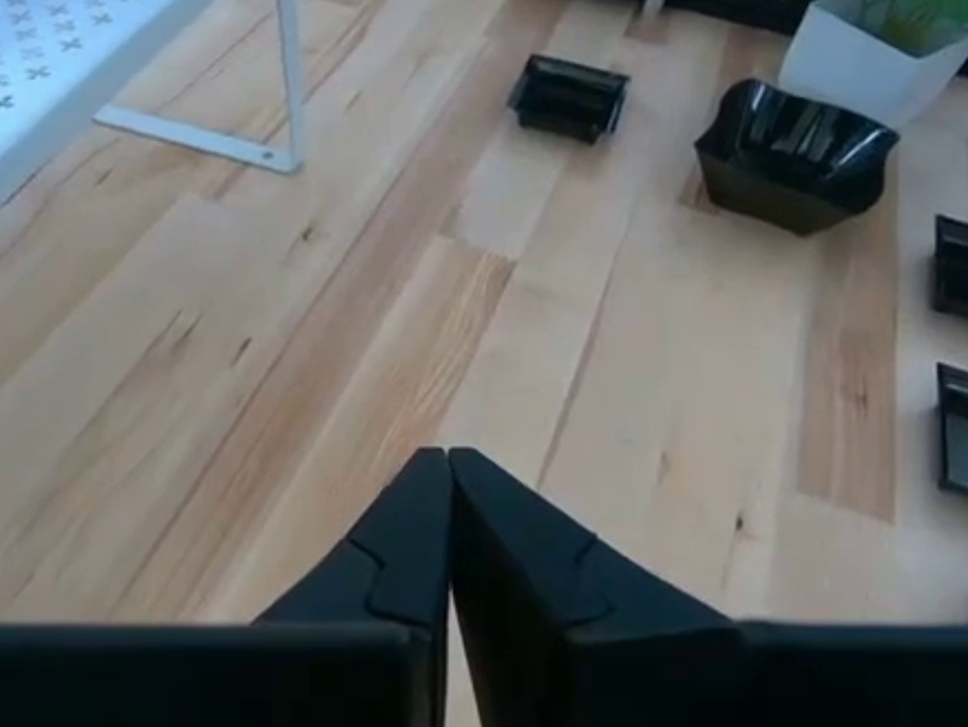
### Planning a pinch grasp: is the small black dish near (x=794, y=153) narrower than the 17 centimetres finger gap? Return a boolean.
True

